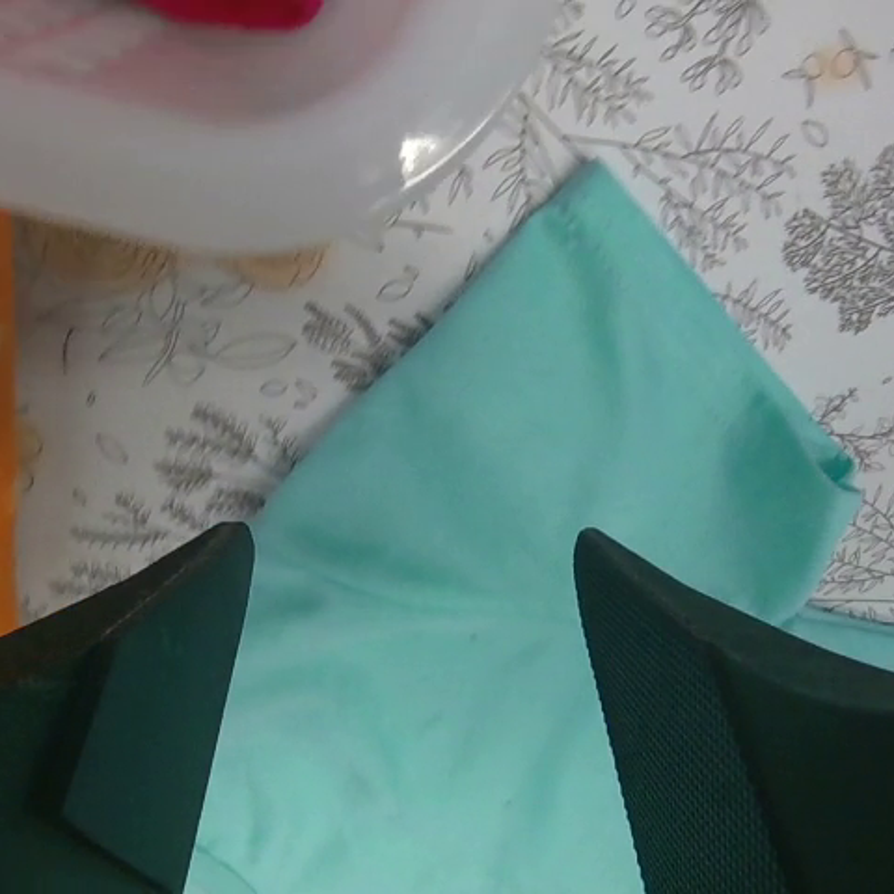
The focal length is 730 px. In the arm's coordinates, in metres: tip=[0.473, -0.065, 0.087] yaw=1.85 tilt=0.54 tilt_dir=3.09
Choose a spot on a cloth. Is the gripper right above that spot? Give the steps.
Cloth: pixel (414, 745)
Going straight down, the gripper lands at: (366, 437)
Error right in the image ~ 0.015 m
Error up in the image ~ -0.119 m
Image right, in the arm's axes = (cos(yaw), sin(yaw)) = (cos(1.85), sin(1.85)) = (-0.276, 0.961)
Image up, in the arm's axes = (-sin(yaw), cos(yaw)) = (-0.961, -0.276)
Move = error right * image right + error up * image up = 0.015 * (-0.276, 0.961) + (-0.119) * (-0.961, -0.276) = (0.110, 0.047) m
New position = tip + move = (0.473, -0.065) + (0.110, 0.047) = (0.583, -0.018) m
Distance to move = sqrt(0.110**2 + 0.047**2) = 0.120 m
Lined up (within 0.02 m)? 0.120 >= 0.02, so no
